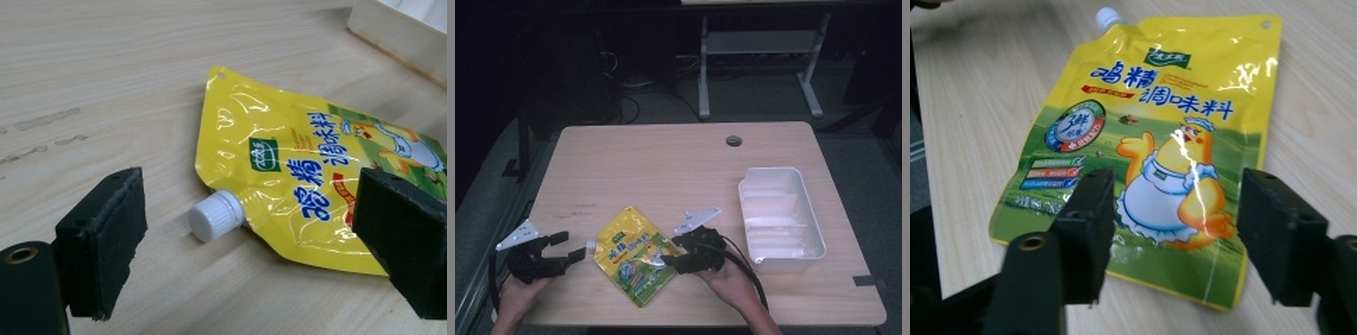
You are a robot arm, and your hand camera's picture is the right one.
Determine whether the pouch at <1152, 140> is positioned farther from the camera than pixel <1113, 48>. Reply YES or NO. NO
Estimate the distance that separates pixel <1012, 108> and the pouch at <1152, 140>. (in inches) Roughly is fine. Approx. 5 inches
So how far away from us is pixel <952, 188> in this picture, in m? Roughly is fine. Approx. 0.21 metres
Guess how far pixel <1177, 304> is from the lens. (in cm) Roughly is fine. Approx. 15 centimetres
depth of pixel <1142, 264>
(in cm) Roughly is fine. Approx. 15 centimetres
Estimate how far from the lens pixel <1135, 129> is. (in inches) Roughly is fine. Approx. 7 inches
